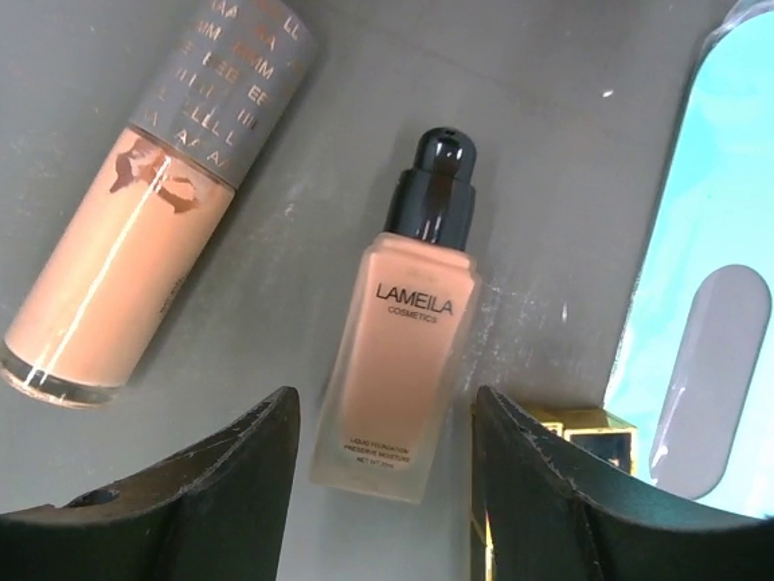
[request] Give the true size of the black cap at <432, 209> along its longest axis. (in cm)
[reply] About 3.2 cm
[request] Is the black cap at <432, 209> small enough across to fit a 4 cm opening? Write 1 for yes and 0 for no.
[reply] 1
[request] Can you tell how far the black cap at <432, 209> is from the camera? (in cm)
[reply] About 14.2 cm
